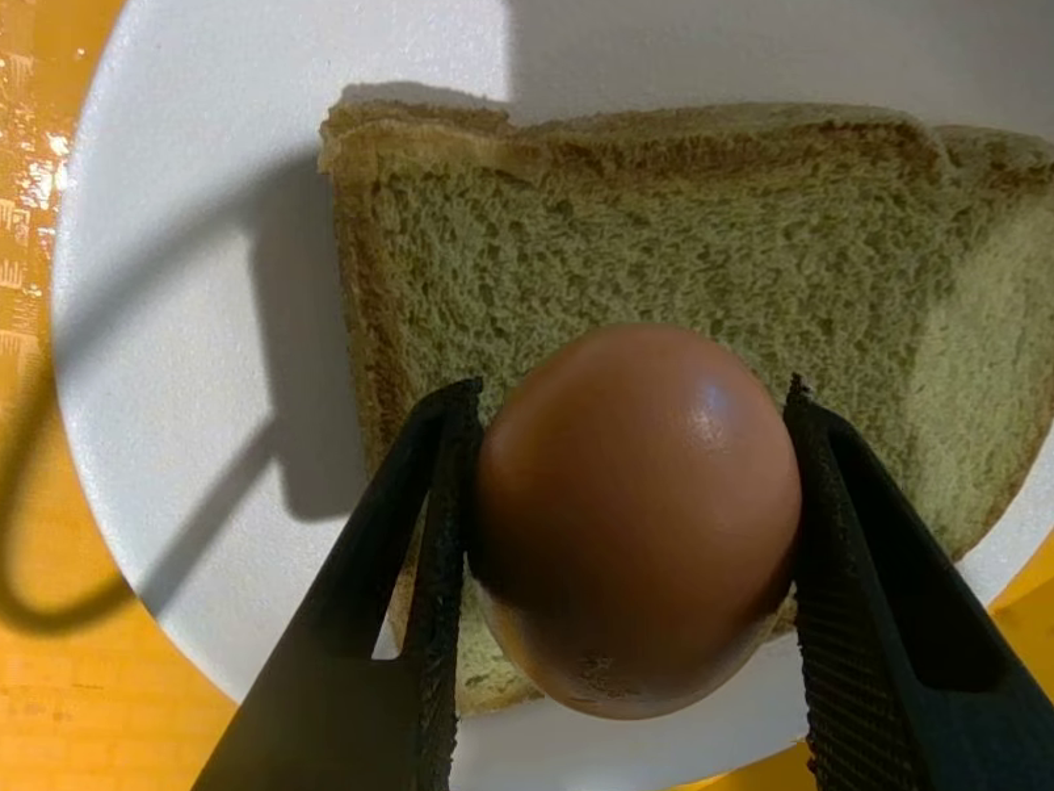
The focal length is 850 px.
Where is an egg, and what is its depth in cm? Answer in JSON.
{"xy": [634, 469], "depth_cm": 9.0}
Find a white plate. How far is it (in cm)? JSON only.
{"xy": [197, 296], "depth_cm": 12.5}
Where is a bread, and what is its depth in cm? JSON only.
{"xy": [856, 239], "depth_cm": 14.0}
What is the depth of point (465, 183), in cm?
12.1
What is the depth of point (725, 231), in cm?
13.4
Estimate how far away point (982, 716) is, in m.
0.07
